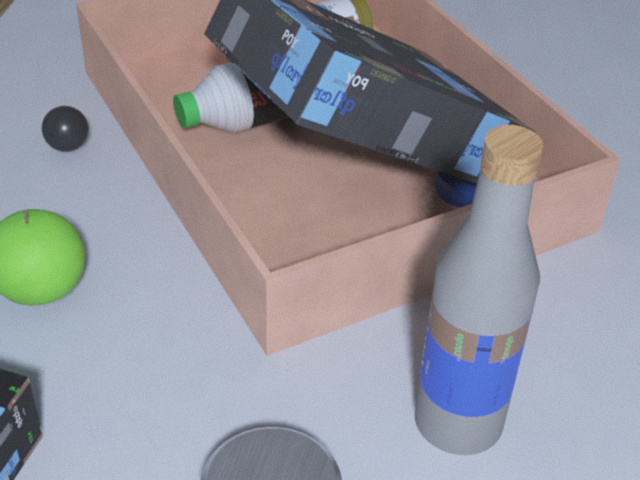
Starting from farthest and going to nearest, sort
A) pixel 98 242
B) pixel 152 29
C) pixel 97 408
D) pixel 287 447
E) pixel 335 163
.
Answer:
pixel 152 29 > pixel 335 163 > pixel 98 242 > pixel 97 408 > pixel 287 447

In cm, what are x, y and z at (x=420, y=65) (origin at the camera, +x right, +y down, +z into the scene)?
(8.0, -14.0, 81.3)

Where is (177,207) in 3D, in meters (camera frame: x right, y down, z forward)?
(-0.115, -0.026, 0.817)

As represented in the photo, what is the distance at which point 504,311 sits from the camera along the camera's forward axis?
570mm

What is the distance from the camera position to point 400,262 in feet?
2.377

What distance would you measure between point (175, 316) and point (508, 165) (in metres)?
0.316

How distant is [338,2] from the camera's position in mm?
960

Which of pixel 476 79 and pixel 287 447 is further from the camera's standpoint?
pixel 476 79

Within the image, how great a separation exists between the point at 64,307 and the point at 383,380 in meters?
0.240

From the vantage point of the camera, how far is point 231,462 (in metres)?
0.609

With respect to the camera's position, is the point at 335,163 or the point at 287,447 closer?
the point at 287,447

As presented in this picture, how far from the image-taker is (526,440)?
0.671 metres

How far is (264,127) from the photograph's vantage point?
914 mm

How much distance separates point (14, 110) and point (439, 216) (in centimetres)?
43.0

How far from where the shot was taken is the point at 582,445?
66.9 cm

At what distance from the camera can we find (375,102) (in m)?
0.705

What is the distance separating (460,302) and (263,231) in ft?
0.889
